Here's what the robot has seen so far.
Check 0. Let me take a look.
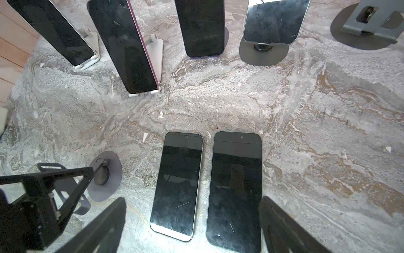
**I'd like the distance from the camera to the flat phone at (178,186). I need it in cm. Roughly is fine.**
About 22 cm

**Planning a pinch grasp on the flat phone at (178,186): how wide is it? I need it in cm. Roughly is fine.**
About 7 cm

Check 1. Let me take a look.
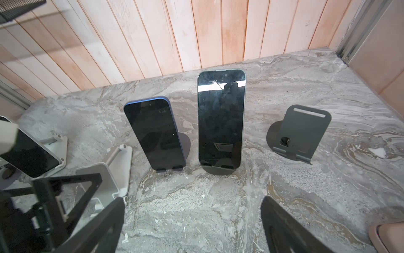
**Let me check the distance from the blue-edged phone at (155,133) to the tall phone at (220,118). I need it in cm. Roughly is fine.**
About 11 cm

